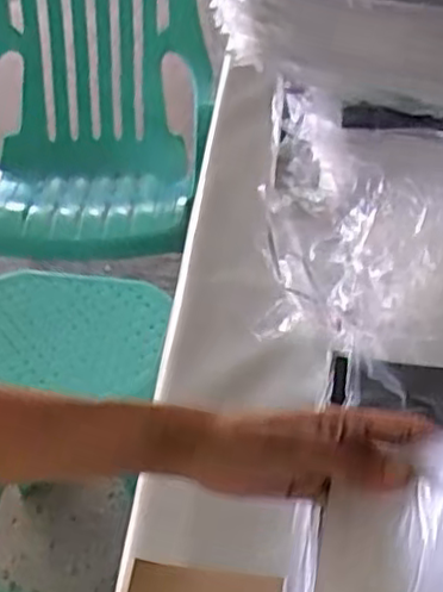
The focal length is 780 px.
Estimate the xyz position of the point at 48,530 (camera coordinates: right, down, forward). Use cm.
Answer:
(-35.5, 47.8, 154.5)

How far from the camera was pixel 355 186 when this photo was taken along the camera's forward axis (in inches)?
28.11

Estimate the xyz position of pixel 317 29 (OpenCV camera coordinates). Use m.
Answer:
(0.080, -0.213, 0.683)

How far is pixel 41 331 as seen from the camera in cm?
113.6

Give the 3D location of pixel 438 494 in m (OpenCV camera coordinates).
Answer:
(0.115, 0.105, 0.396)

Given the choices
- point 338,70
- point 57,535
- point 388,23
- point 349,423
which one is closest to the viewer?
point 349,423

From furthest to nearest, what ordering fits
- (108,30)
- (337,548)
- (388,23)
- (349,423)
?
1. (108,30)
2. (388,23)
3. (349,423)
4. (337,548)

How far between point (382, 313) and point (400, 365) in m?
0.058

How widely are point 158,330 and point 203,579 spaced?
0.632 meters

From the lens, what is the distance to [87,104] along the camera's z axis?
2.302m

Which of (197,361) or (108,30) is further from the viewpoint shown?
(108,30)

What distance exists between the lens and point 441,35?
0.626m

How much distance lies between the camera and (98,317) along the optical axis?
112.9cm

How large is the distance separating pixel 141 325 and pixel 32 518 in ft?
2.167

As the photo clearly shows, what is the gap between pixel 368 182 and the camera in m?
0.696

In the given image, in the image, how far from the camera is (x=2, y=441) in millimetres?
409

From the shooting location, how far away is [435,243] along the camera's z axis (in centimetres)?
64.2

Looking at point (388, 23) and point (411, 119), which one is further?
point (411, 119)

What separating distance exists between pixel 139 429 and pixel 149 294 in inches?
29.13

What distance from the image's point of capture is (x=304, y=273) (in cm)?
76.1

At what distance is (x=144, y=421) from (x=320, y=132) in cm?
42.8

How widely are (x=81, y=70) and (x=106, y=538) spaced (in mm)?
1383

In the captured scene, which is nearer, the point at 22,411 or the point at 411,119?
the point at 22,411
